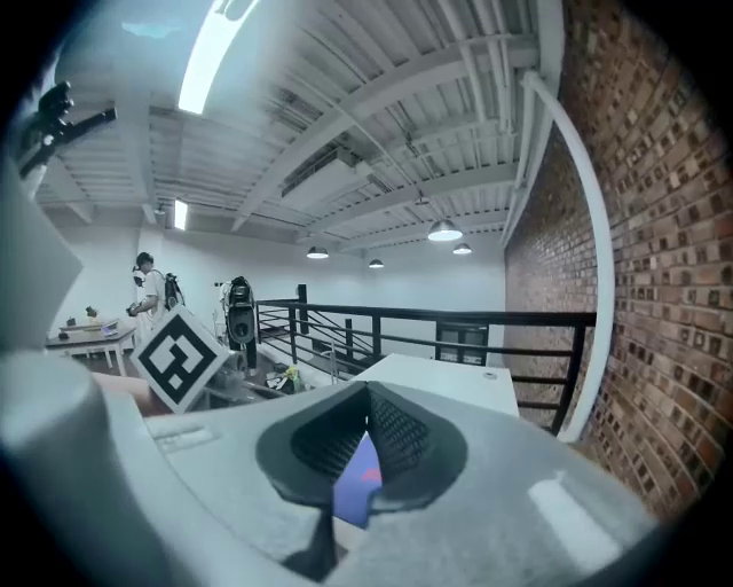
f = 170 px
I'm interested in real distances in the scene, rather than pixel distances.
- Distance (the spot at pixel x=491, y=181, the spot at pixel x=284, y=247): 5.10 m
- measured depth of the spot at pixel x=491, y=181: 2.01 m
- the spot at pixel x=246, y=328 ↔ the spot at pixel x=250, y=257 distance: 3.03 m
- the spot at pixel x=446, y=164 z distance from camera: 2.16 m
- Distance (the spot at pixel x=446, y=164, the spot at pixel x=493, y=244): 4.09 m
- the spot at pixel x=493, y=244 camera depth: 4.94 m
